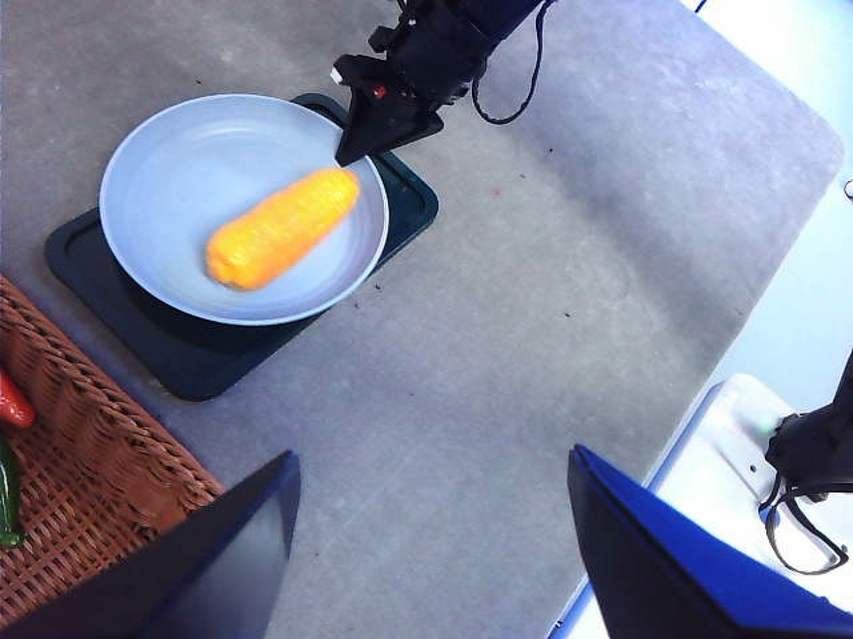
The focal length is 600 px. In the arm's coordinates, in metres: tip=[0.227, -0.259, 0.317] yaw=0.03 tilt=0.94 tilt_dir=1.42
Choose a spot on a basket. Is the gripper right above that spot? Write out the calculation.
Basket: pixel (80, 466)
Going straight down, the gripper lands at: (324, 626)
Error right in the picture ≈ -0.154 m
Error up in the picture ≈ 0.080 m
Picture right, in the arm's axes = (cos(yaw), sin(yaw)) = (cos(0.03), sin(0.03)) = (1.000, 0.030)
Picture up, in the arm's axes = (-sin(yaw), cos(yaw)) = (-0.030, 1.000)
Move = error right × picture right + error up × picture up = -0.154 × (1.000, 0.030) + 0.080 × (-0.030, 1.000) = (-0.156, 0.075) m
Goal = tip + move = (0.227, -0.259) + (-0.156, 0.075) = (0.071, -0.184) m
Distance to move = √((-0.156)² + 0.075²) = 0.173 m
Lined up (within 0.02 m)? 0.173 ≥ 0.02, so no
